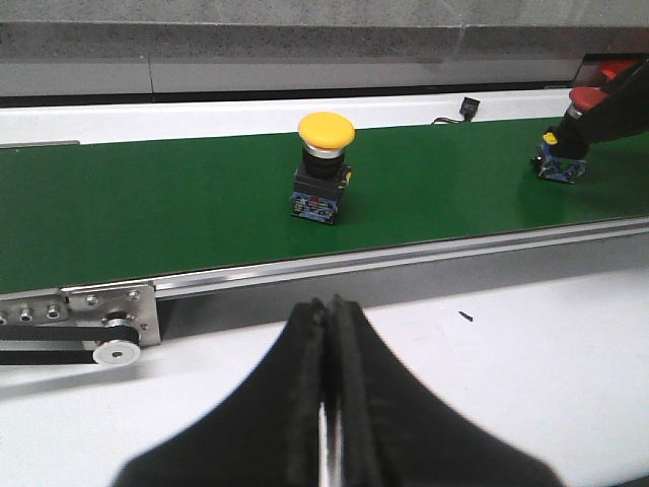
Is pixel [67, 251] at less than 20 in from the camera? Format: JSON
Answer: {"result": true}
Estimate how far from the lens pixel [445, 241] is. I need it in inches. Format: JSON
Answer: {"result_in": 15}
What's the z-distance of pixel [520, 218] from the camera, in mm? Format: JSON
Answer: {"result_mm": 400}
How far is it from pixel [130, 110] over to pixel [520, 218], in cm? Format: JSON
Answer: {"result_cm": 43}
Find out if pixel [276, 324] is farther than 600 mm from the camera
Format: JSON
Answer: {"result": false}
